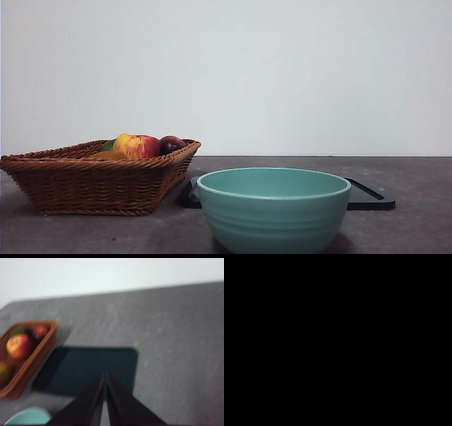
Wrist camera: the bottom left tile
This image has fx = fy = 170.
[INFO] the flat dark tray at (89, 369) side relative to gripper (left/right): Left.
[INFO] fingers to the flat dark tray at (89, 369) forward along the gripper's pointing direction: 0.295 meters.
